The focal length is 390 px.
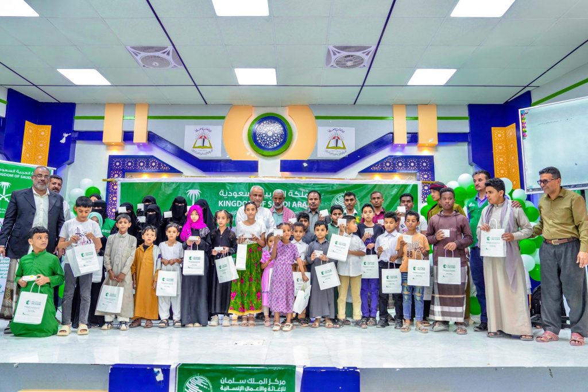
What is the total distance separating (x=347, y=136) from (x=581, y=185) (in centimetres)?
430

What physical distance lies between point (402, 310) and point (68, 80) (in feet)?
21.8

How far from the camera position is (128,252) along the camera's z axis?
4.12 metres

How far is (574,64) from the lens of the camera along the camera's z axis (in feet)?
20.1

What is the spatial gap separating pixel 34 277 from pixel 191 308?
1505 mm

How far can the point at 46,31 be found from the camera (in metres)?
5.36

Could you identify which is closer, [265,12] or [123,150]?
[265,12]

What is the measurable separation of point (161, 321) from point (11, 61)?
4.99 meters

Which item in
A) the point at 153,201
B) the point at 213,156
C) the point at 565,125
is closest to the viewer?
the point at 565,125

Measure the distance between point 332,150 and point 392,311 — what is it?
11.5 ft

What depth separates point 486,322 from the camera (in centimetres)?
411

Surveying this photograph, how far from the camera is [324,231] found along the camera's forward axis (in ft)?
13.9

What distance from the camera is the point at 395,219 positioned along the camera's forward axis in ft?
14.1

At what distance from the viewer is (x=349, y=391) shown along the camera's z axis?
250 cm

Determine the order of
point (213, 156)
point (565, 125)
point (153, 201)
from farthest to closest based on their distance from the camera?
point (213, 156) > point (153, 201) > point (565, 125)

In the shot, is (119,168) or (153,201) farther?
(119,168)

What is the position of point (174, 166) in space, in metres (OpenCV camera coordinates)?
(-2.44, -0.59, 8.02)

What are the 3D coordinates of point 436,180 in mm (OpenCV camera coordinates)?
(2873, -319, 7945)

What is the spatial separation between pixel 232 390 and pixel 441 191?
283cm

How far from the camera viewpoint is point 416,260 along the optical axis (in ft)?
12.9

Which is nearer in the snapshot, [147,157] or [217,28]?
[217,28]

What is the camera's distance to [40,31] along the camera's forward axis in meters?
5.35

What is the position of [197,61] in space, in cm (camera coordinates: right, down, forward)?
(-151, -211, 615)
